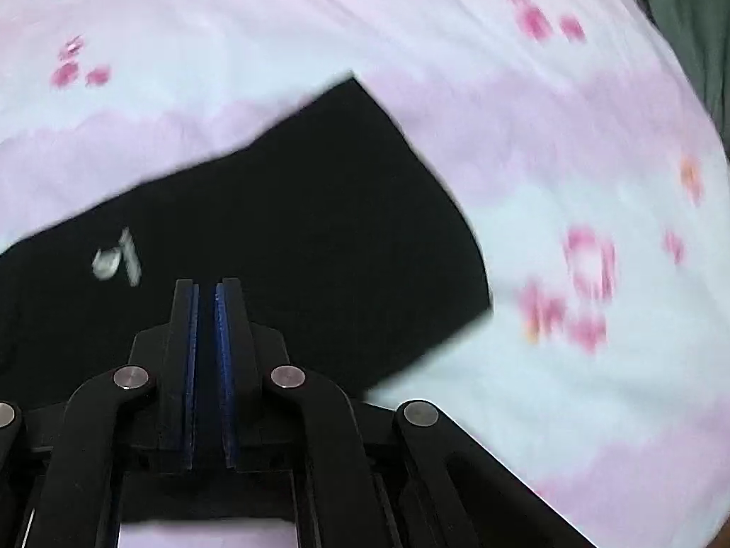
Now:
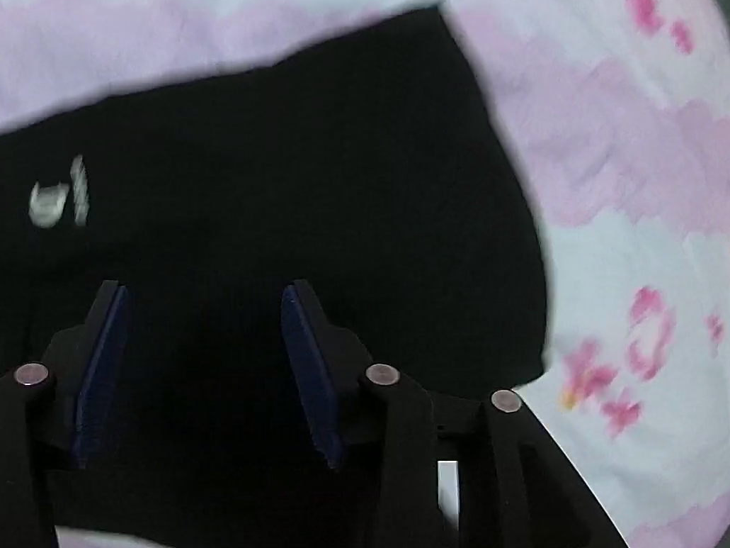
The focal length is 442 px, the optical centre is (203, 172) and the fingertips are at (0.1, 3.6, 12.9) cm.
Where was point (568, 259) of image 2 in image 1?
[498, 228]
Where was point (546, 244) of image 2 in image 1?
[473, 225]
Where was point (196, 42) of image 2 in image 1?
[194, 140]
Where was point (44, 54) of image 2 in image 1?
[90, 162]
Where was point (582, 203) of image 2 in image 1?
[499, 185]
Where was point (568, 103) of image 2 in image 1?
[471, 115]
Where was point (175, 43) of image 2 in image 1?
[181, 143]
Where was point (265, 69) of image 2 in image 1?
[244, 150]
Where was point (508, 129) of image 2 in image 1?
[424, 151]
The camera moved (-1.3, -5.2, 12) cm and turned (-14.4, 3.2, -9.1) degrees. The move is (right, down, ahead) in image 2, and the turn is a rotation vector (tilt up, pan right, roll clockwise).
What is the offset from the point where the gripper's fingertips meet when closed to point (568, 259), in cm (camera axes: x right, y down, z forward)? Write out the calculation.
Match in image 1: (498, 228)
Lens distortion: too large to triangulate
Depth ≈ 20.4 cm
Right of the camera ≈ 23.1 cm
Down from the camera ≈ 5.5 cm
From the fingertips = (right, down, depth) - fingertips = (23.1, 5.5, 20.4) - (0.1, 3.6, 12.9) = (23.0, 1.9, 7.5) cm
Would closing now pinch that exact spot? no
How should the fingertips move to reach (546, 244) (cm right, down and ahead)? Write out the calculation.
Match in image 1: (473, 225)
Lens distortion: too large to triangulate
Depth ≈ 21.0 cm
Right of the camera ≈ 21.3 cm
Down from the camera ≈ 4.4 cm
From the fingertips = (right, down, depth) - fingertips = (21.3, 4.4, 21.0) - (0.1, 3.6, 12.9) = (21.2, 0.8, 8.1) cm
Would closing now pinch that exact spot? no
